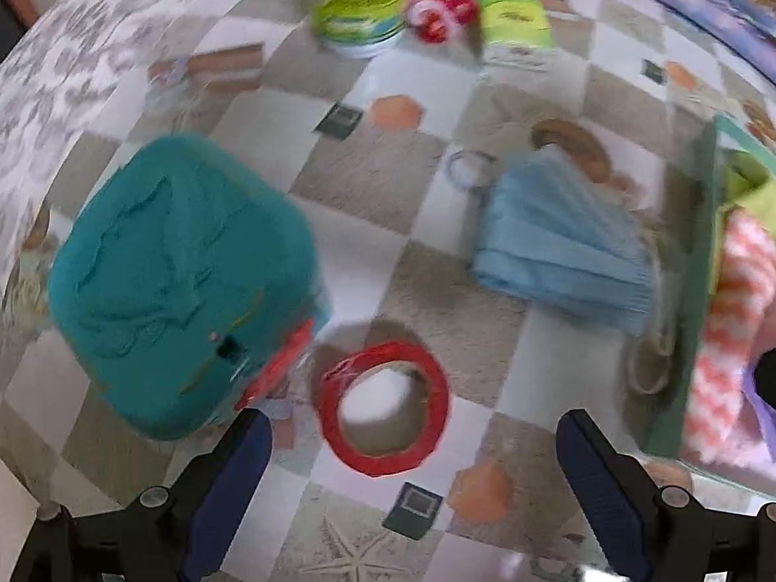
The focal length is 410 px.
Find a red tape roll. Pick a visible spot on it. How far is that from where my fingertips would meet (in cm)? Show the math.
Where the fingertips would meet: pixel (410, 410), depth ≈ 13.1 cm
Red tape roll: pixel (341, 377), depth ≈ 16.4 cm
Ahead = object depth - fingertip depth = 16.4 - 13.1 = 3.3 cm
Right of the fingertips ≈ -2.9 cm
Down from the fingertips ≈ -0.5 cm
Total distance = √(ahead² + right² + down²) = √(3.3² + (-2.9)² + (-0.5)²) = 4.4 cm
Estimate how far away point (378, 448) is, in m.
0.173
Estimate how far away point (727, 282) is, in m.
0.173
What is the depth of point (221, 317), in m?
0.097
